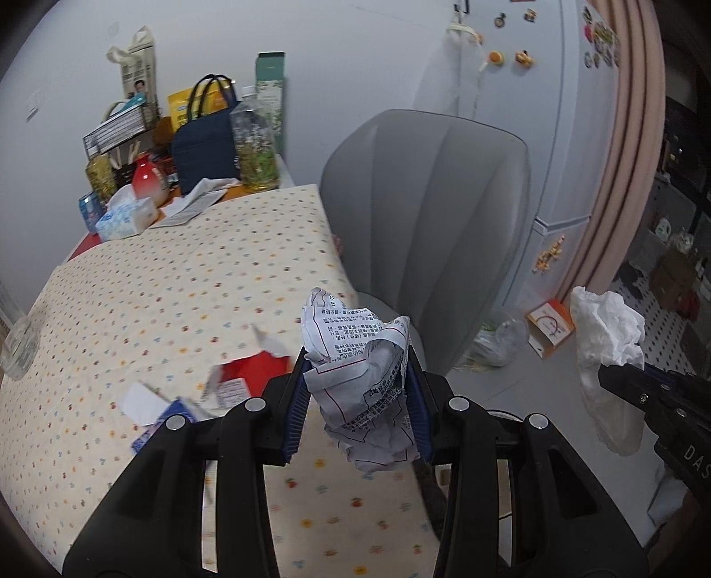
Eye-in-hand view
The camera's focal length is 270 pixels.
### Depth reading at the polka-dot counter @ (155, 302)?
Looks like 28.6 centimetres.

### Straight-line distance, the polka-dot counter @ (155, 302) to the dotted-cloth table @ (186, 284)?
I get 5.1 centimetres.

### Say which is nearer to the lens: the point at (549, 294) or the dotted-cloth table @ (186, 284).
It's the dotted-cloth table @ (186, 284).

